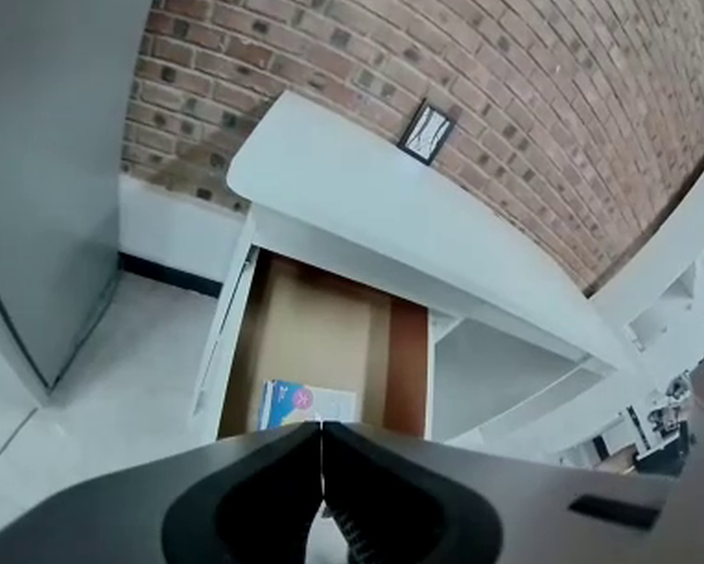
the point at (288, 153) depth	261 mm
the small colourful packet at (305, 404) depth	381 mm
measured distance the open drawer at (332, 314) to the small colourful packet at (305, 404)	154 mm
